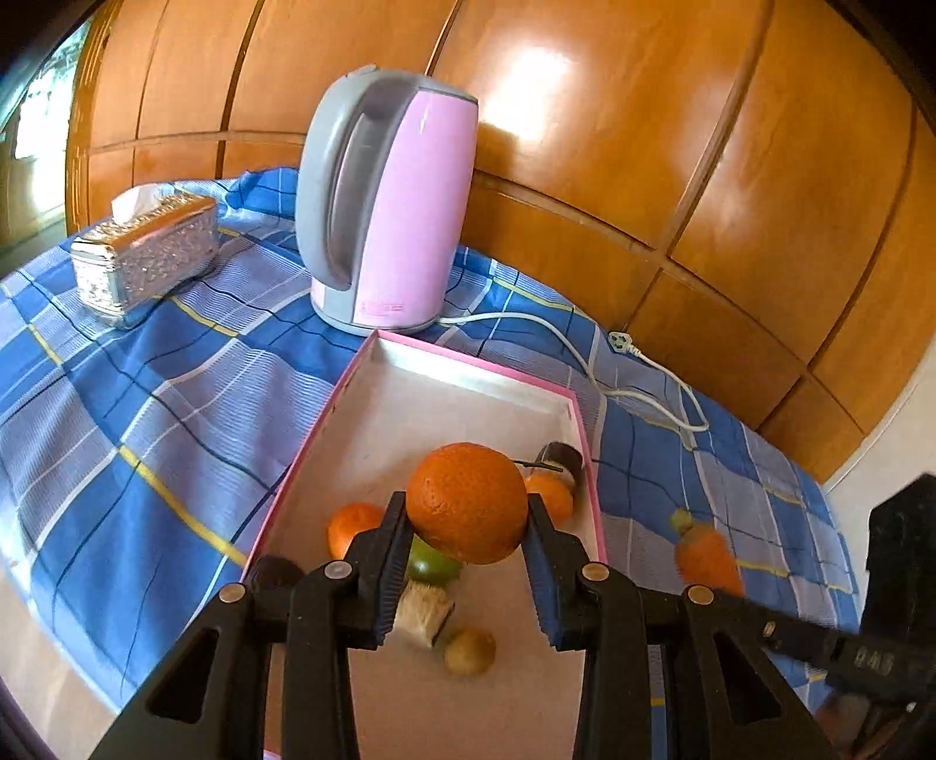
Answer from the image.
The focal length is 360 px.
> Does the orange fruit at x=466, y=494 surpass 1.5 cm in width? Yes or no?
Yes
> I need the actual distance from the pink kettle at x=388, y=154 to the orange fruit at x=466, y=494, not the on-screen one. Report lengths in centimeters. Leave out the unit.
25.3
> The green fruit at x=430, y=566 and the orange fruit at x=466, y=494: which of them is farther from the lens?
green fruit
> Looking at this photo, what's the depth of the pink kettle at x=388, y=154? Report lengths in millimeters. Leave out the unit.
217
